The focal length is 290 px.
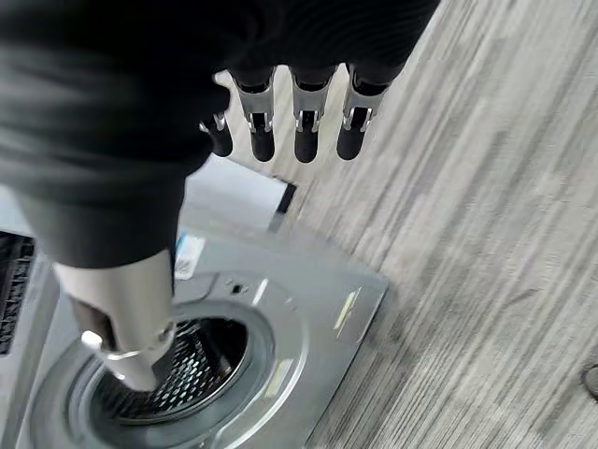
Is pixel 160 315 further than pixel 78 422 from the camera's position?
No

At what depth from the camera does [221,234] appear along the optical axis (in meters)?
0.451

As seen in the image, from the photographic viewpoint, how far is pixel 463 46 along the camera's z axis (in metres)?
0.761

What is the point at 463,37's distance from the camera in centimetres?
76.8

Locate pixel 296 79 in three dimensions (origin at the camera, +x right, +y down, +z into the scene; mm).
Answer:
(5, -67, 125)

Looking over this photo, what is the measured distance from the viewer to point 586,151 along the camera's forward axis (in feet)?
1.717

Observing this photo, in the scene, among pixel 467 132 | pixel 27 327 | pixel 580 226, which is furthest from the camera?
pixel 467 132

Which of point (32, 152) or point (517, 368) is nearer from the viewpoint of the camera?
point (32, 152)

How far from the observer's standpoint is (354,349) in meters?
0.674

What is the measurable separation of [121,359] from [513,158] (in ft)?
2.527

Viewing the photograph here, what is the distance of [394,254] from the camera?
2.498ft

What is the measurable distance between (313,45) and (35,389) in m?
0.486

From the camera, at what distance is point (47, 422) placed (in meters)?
0.384

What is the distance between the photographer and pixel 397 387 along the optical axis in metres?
0.675

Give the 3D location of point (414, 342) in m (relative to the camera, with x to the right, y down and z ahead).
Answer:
(0.295, 0.238, 0.670)

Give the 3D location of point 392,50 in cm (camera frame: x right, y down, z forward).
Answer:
(2.7, -4.6, 7.3)

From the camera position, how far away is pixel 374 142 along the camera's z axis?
91.3cm

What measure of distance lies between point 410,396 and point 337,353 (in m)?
0.187

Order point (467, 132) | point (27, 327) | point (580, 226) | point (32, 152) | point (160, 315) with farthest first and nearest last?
point (467, 132)
point (580, 226)
point (27, 327)
point (160, 315)
point (32, 152)

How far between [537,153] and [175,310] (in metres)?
0.729

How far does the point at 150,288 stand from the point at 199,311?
1.305 ft

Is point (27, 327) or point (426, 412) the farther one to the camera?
point (426, 412)

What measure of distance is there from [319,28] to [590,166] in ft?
2.308
